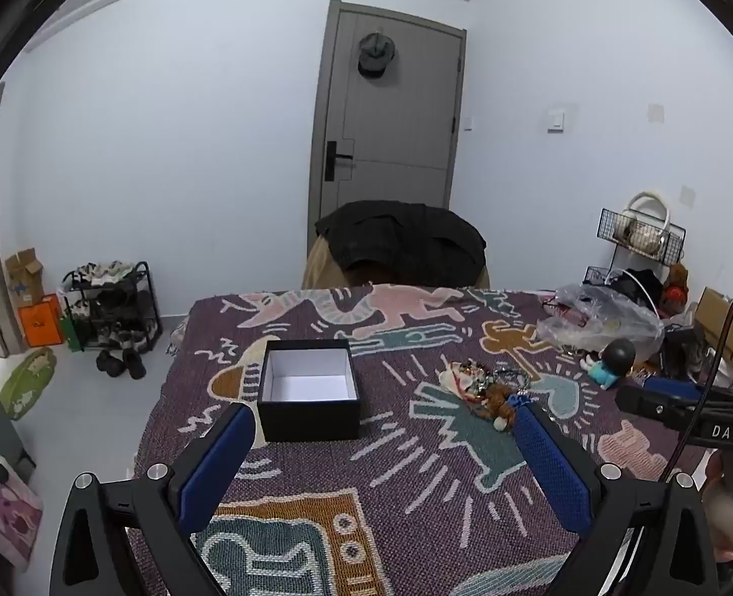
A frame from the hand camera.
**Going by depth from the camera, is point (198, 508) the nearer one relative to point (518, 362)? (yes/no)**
yes

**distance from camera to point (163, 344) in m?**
around 1.597 m

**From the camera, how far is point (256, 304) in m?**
around 0.560 m

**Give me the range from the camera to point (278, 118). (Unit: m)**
around 1.445 m

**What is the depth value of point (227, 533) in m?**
around 0.188 m

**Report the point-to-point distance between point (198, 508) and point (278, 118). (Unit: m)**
around 1.784 m

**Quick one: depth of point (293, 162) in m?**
around 1.579 m

